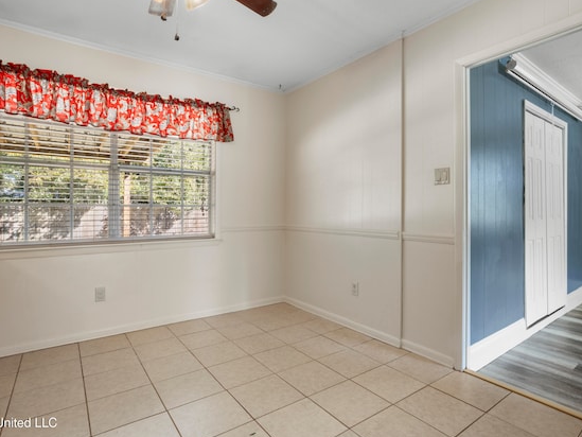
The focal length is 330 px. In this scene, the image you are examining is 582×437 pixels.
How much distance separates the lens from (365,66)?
3.01 m

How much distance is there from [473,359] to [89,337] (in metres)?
3.13

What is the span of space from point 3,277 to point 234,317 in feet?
6.37

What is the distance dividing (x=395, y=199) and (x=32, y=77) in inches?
120

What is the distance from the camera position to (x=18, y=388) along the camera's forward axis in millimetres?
2179

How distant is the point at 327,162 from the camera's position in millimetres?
3481

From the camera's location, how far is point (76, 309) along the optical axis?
9.55 feet

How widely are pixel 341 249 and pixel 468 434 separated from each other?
1.86 meters

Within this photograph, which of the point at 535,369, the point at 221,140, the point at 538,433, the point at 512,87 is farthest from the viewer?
the point at 221,140

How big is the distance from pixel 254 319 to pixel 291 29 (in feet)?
8.91

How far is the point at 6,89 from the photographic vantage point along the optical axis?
2.57 meters

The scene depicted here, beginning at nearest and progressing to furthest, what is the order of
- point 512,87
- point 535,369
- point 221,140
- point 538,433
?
point 538,433, point 535,369, point 512,87, point 221,140

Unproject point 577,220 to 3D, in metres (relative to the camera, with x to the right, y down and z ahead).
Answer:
(3.53, 0.02, 3.94)

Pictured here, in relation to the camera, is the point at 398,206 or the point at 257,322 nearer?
the point at 398,206

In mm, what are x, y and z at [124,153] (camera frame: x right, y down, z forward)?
(-1549, -610, 3150)

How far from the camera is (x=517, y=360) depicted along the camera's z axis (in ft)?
8.20

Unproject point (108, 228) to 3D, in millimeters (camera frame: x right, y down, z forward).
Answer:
(-1662, 91, 3094)

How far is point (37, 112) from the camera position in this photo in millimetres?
2667

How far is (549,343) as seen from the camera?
280 cm

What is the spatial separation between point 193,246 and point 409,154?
2.30 m

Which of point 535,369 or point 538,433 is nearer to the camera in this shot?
point 538,433

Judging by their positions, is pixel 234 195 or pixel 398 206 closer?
pixel 398 206

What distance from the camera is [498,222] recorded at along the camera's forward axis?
262 centimetres
